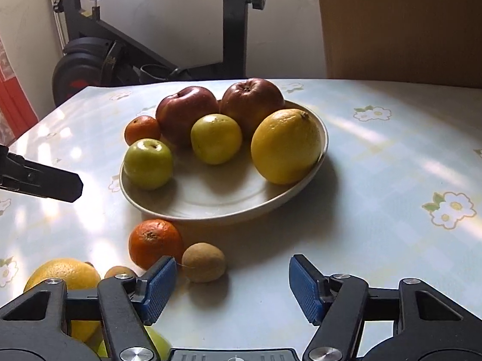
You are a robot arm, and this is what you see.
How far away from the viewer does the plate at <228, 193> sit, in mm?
Approximately 277 millimetres.
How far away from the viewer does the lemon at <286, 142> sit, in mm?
Approximately 232 millimetres.
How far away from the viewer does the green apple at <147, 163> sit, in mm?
Approximately 276 millimetres.
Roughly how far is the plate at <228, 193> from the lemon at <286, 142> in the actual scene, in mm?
Approximately 72 millimetres.
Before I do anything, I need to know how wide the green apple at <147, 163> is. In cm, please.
Approximately 4.5 centimetres.
